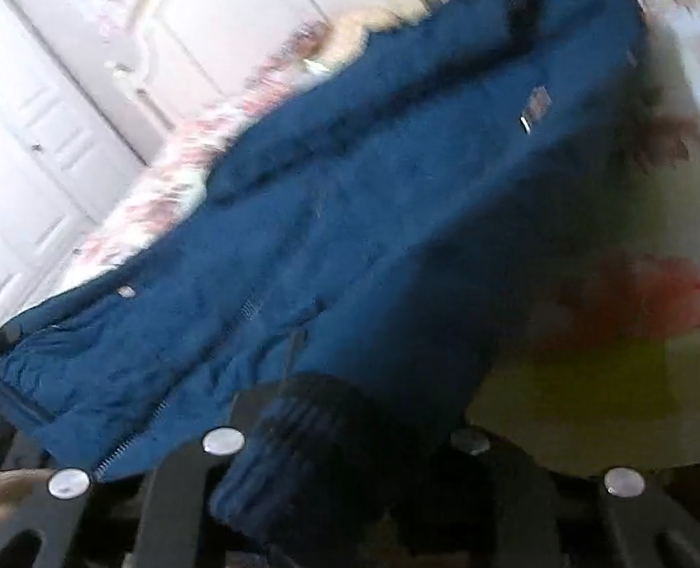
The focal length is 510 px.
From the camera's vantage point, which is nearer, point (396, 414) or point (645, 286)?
point (396, 414)

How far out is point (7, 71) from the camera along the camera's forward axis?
1.97m

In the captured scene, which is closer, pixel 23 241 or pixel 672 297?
pixel 672 297

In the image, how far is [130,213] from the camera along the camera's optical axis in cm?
75.7

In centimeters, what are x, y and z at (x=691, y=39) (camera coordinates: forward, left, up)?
(24.9, -22.5, 15.1)

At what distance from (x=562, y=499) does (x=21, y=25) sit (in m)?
2.93

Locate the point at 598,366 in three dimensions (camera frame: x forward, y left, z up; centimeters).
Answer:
(17.4, -9.2, -3.3)

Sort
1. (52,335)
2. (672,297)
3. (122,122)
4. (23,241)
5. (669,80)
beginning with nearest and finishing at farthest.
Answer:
(672,297) → (669,80) → (52,335) → (23,241) → (122,122)

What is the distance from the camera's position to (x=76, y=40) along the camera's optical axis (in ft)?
6.60

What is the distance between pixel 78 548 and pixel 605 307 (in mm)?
189

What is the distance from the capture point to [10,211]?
1986 mm

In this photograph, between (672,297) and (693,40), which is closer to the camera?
(672,297)

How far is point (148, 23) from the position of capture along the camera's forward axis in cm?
171.7

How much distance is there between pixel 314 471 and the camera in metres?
0.07

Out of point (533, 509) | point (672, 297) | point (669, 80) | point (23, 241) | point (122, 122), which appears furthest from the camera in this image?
point (122, 122)

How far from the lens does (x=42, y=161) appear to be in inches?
83.41

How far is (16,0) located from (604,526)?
2.97m

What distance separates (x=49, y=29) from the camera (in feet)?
6.60

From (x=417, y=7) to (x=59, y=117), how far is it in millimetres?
1894

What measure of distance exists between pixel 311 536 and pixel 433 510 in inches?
0.77

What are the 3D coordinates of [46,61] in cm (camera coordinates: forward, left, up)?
(212.3, 159.0, 110.6)

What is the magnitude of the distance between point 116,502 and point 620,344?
169 millimetres

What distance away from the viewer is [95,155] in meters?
2.33
